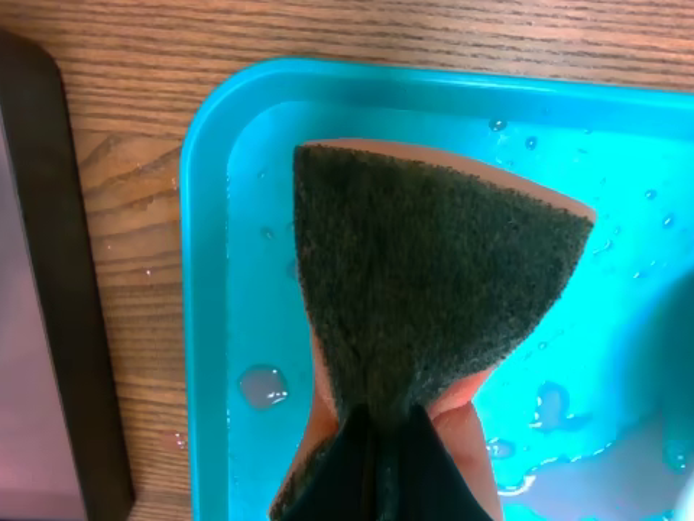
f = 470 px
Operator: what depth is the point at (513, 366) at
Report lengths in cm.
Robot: That's 21.7 cm.
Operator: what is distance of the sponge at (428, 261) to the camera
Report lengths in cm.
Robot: It's 8.8 cm away.
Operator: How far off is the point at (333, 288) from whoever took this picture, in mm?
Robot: Roughly 93 mm.
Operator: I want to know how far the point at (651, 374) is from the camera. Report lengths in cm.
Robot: 20.9 cm or so.
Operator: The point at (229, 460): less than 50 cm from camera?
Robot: Yes.
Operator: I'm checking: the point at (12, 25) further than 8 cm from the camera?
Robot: Yes.
